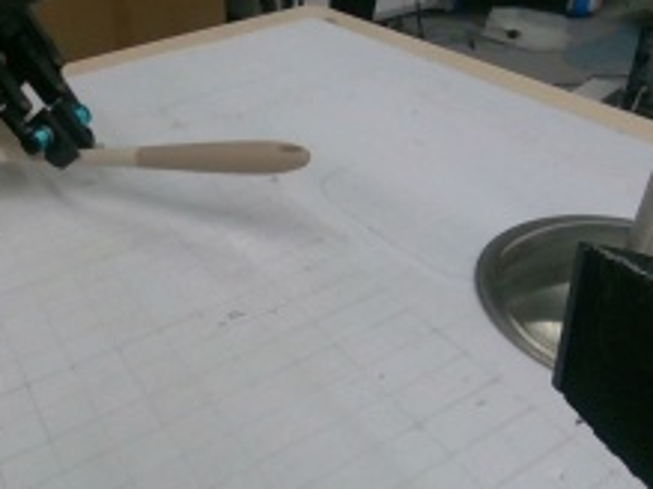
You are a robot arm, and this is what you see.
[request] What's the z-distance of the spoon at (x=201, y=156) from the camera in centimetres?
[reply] 38.8
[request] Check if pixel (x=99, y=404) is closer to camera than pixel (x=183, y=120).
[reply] Yes
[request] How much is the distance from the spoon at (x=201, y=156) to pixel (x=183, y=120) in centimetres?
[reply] 17.9
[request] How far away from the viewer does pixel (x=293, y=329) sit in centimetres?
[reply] 33.4
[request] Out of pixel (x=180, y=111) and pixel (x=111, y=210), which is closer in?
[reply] pixel (x=111, y=210)
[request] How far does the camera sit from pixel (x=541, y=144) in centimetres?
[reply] 50.8
